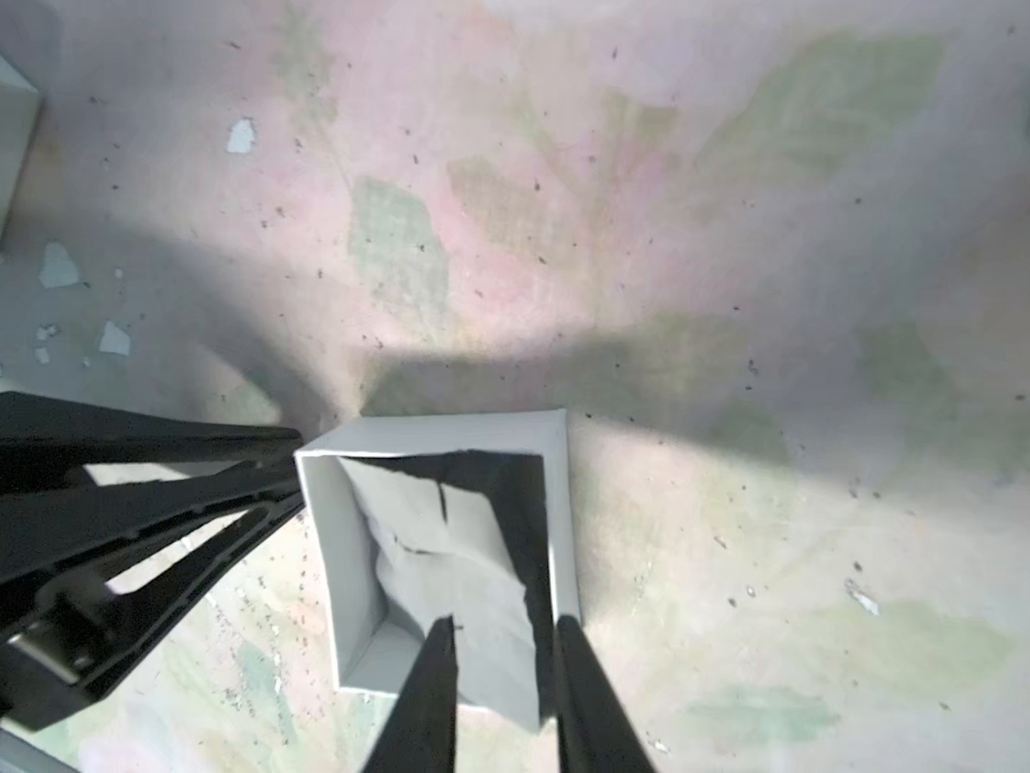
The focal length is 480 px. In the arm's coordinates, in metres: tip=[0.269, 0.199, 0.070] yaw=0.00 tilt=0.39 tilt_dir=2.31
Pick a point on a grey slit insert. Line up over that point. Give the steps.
Grey slit insert: pixel (447, 551)
Spot straight below the gripper: (548, 501)
Error right in the picture ~ -0.022 m
Error up in the picture ~ -0.001 m
Picture right, in the arm's axes = (cos(yaw), sin(yaw)) = (cos(0.00), sin(0.00)) = (1.000, 0.000)
Picture up, in the arm's axes = (-sin(yaw), cos(yaw)) = (0.000, 1.000)
Move = error right * picture right + error up * picture up = -0.022 * (1.000, 0.000) + (-0.001) * (0.000, 1.000) = (-0.022, -0.001) m
Goal = tip + move = (0.269, 0.199) + (-0.022, -0.001) = (0.247, 0.198) m
Length of the move = sqrt((-0.022)**2 + (-0.001)**2) = 0.022 m
Lined up before the move (within 0.02 m)? 0.022 >= 0.02, so no
